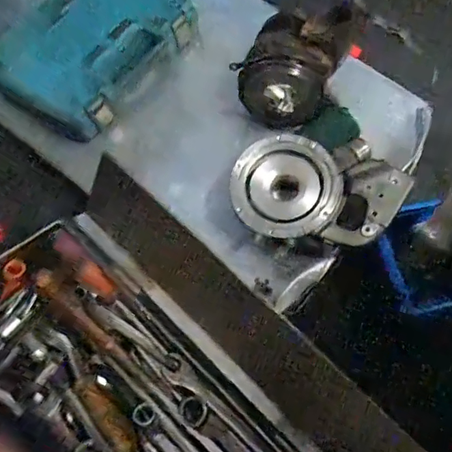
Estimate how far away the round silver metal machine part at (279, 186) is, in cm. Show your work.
Opposite edges: (229, 186), (343, 185)
True span: about 14.0 cm
Span in pixels = sqrt((343 - 229)^2 + (186 - 185)^2) = 114 px
Focal length: about 480 px
Distance from the camera = focal length * true span / span in pixels = 480 * 14.0 / 114 = 58.9 cm
